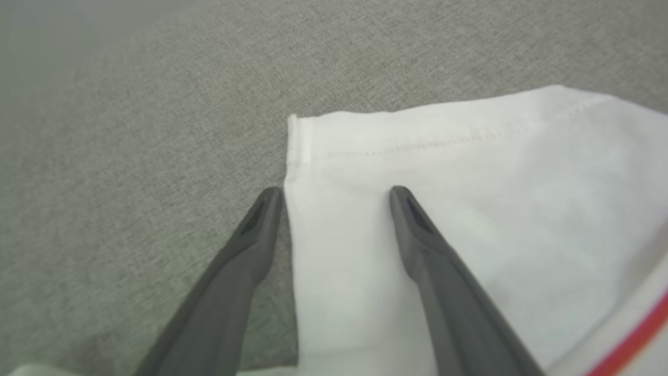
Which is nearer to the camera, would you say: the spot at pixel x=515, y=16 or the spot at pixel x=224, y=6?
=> Pretty sure it's the spot at pixel x=515, y=16.
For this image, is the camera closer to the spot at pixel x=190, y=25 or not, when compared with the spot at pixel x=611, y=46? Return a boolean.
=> False
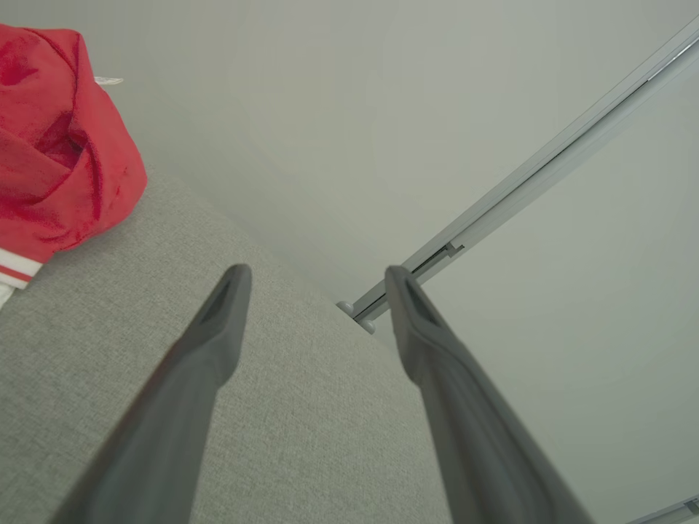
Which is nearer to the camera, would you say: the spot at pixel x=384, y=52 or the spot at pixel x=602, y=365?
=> Pretty sure it's the spot at pixel x=384, y=52.
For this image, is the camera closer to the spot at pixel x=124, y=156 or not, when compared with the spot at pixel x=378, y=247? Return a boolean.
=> True
